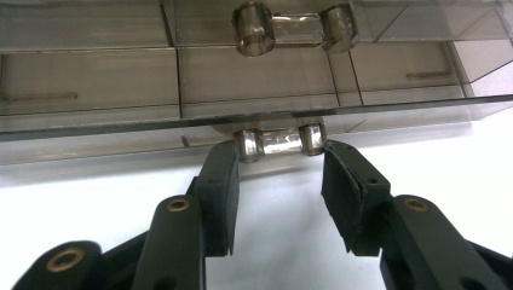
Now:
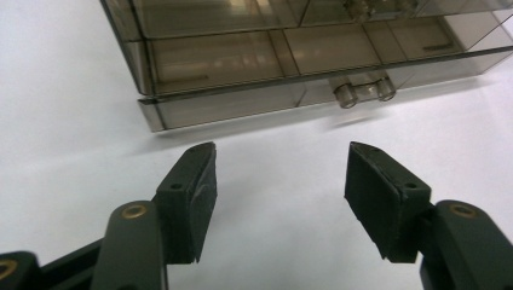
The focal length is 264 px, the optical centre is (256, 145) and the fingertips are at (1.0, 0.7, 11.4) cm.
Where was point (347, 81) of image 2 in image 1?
[254, 126]
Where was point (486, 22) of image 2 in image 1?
[502, 51]
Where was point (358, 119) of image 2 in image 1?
[282, 168]
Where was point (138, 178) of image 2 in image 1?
out of view
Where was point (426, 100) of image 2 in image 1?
[390, 149]
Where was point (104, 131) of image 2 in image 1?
out of view
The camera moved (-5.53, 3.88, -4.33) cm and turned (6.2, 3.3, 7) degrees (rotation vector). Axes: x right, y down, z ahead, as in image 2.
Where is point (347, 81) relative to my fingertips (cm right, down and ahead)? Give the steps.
Match in image 1: (254, 126)
Lens distortion: small
With the camera's turn undone = (254, 126) rotated by (-6.2, -3.3, -7) degrees = (238, 156)
Parallax in x = 238 - 347 = -109 px
Pixels from centre = 238 - 256 = -18 px
Depth = (focal length * move right - pixels from centre * move ahead) / parallax = (264 * (-5.53) - (-18) * (-4.33)) / (-109) = (-1459.92 - 77.94) / (-109) = -1537.86 / (-109) = 14.1 cm
Right of the camera = (x - centre x) * depth / focal length = (347 - 256) * 14.1 / 264 = 4.9 cm
Down from the camera = (y - centre y) * depth / focal length = (81 - 145) * 14.1 / 264 = -3.4 cm
Offset = (right, down, depth) - fingertips = (4.9, -3.4, 14.1) - (1.0, 0.7, 11.4) = (3.9, -4.1, 2.7) cm
Between the fingers? no
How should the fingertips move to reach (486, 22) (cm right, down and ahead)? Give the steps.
Match in image 1: (502, 51)
Lens distortion: small
With the camera's turn undone = (502, 51) rotated by (-6.2, -3.3, -7) degrees = (457, 60)
Parallax in y = 60 - 22 = 38 px
Pixels from centre = 60 - 145 = -85 px
Depth = (focal length * move down - pixels from centre * move ahead) / parallax = (264 * 3.88 - (-85) * (-4.33)) / 38 = (1024.32 - 368.05) / 38 = 656.27 / 38 = 17.3 cm
Right of the camera ~ 15.3 cm
Down from the camera ~ -8.1 cm
Offset = (right, down, depth) - fingertips = (15.3, -8.1, 17.3) - (1.0, 0.7, 11.4) = (14.3, -8.8, 5.9) cm
Between the fingers? no
